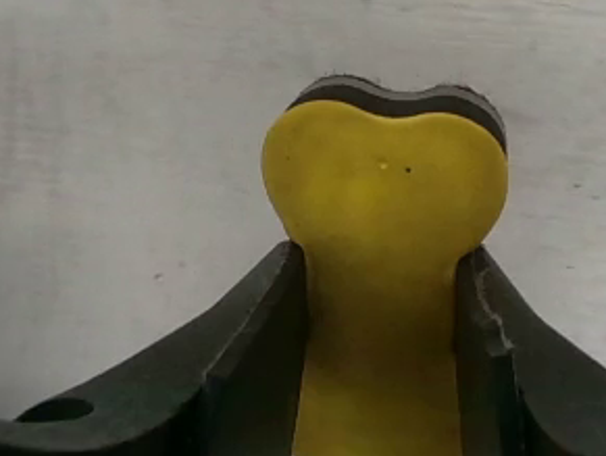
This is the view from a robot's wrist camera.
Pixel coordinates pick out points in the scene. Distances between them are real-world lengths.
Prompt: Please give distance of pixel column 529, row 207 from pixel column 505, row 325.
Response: 158 mm

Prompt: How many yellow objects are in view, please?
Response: There is one yellow object.

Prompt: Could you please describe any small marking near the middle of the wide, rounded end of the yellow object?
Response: A small dark dot

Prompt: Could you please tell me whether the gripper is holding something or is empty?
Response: The gripper is holding an object between its jaws.

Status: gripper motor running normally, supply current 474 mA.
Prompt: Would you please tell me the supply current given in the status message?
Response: The supply current is 474 mA.

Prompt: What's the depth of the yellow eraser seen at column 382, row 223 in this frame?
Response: 132 mm

